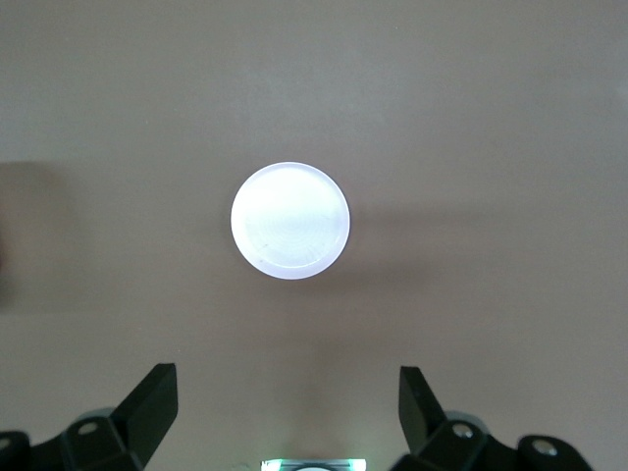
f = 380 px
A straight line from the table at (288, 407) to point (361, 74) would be 57.3 cm long.
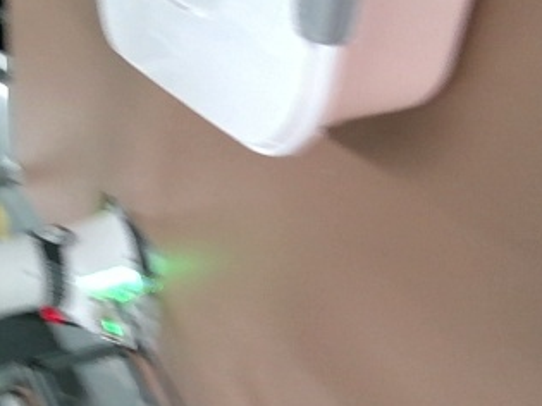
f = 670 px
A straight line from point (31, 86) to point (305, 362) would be 95.4 cm long.
